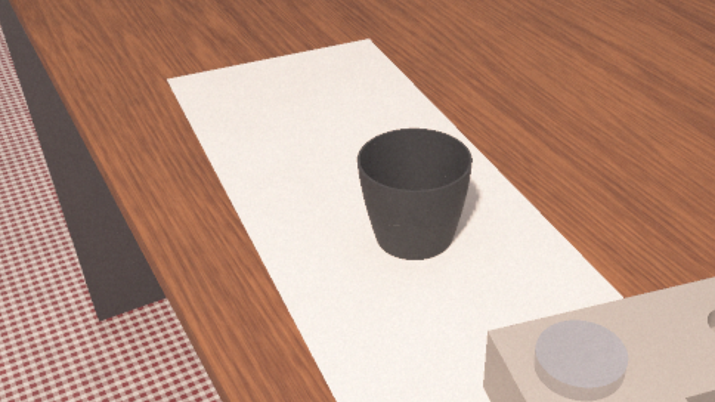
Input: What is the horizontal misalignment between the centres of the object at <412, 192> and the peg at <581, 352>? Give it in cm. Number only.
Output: 20
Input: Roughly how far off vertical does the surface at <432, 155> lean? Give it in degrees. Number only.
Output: 7
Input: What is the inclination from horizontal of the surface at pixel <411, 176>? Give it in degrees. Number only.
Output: 79
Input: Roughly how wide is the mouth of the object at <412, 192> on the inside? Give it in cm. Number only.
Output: 8
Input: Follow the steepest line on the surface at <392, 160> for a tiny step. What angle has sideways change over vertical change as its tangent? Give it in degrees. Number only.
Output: 8
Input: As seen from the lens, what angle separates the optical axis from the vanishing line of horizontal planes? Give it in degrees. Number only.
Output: 36
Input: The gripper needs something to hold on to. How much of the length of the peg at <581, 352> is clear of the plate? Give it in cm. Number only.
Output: 1
